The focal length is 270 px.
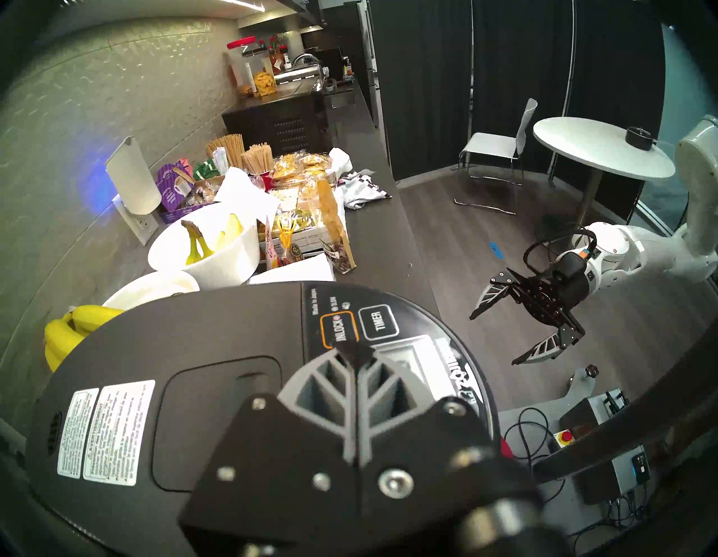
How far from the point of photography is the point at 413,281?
58.5 cm

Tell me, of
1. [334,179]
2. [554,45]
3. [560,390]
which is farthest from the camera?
[554,45]

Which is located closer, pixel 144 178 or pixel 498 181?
pixel 144 178

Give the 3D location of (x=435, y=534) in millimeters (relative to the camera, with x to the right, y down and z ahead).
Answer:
(14, 47, 42)

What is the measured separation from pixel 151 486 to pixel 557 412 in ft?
4.702

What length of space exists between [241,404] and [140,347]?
0.082 meters

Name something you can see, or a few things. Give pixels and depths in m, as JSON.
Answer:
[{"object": "orange-outlined UNLOCK key", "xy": [336, 327], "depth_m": 0.142}]

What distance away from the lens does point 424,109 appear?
101.18 inches

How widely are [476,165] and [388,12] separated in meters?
1.838

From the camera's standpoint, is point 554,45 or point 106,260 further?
point 554,45

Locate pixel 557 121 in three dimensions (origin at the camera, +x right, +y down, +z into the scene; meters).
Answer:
(1.460, -1.150, 1.707)

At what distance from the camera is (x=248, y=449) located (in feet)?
0.197

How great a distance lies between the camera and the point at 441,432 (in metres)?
0.066

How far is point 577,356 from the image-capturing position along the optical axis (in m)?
1.287

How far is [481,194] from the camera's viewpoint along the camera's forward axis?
256.8 cm

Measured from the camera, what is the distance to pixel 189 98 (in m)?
0.743

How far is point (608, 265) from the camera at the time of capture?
37.6 centimetres

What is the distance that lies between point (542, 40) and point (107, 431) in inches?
132.55
